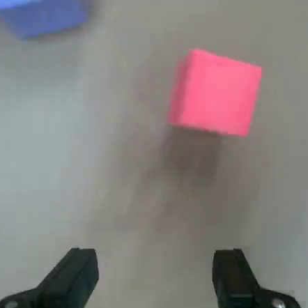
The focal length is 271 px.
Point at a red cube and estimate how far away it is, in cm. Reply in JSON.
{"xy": [215, 91], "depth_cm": 22.7}
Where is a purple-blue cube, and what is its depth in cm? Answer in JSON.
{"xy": [36, 15], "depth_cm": 20.5}
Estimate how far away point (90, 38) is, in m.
0.250
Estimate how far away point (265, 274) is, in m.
0.337
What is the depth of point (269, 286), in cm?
34.3
